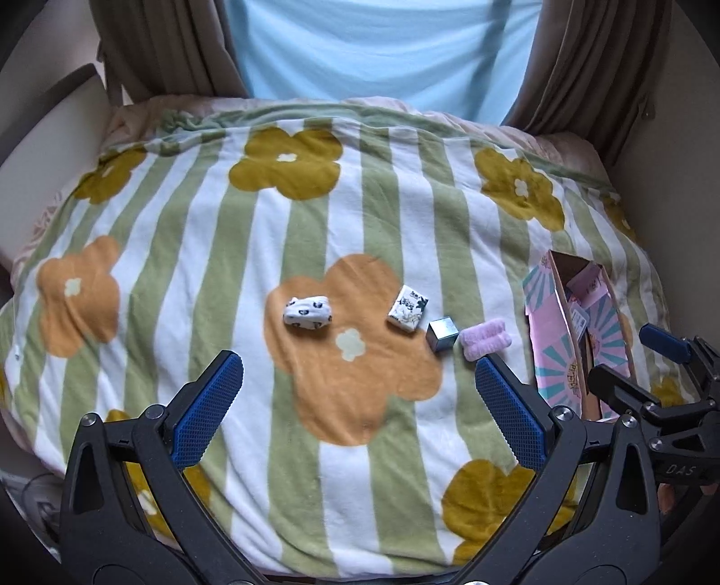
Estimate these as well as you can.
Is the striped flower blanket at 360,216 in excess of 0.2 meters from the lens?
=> Yes
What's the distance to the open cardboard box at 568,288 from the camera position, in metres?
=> Roughly 0.466 meters
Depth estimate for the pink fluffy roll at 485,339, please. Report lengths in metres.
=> Roughly 0.384 meters
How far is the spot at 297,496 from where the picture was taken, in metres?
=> Roughly 0.266 meters
